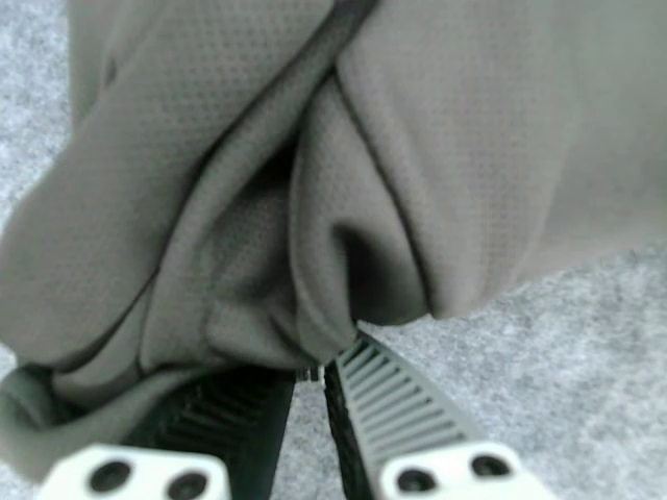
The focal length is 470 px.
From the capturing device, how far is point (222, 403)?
9.1 cm

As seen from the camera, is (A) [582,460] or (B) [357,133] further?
(A) [582,460]

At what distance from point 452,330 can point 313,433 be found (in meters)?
0.045

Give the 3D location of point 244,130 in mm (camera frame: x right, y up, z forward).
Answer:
(-13, 18, 76)

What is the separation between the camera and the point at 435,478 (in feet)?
0.229

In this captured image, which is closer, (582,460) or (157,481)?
(157,481)

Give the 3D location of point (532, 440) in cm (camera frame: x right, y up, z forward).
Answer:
(5.3, -5.0, 12.2)

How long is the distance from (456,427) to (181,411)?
0.161 ft

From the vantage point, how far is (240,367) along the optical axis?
0.100 metres

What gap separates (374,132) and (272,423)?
2.37 inches

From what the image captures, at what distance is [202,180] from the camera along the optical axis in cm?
8.0

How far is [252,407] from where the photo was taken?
0.092 meters

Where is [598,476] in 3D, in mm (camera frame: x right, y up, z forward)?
(71, -60, 122)

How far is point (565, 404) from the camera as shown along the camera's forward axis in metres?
0.121

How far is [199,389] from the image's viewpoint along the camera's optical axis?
0.093 m

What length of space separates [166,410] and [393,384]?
0.043 metres

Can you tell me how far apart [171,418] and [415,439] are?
43mm

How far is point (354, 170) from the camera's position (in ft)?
0.250

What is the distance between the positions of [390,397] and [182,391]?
40 mm

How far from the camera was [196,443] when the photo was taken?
0.080 meters
